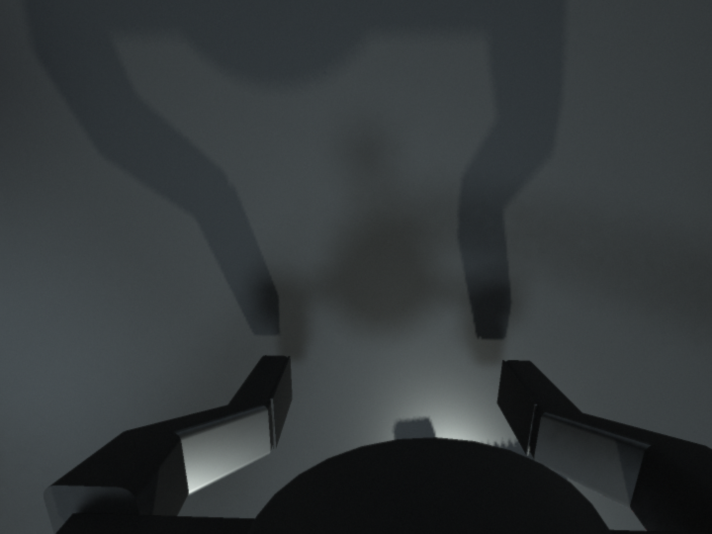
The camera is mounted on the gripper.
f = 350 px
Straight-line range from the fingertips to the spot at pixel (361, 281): 3.3 cm.
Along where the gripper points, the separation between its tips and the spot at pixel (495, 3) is 0.7 cm.
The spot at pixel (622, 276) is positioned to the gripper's right.
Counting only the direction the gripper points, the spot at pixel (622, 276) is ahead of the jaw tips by 1.0 cm.
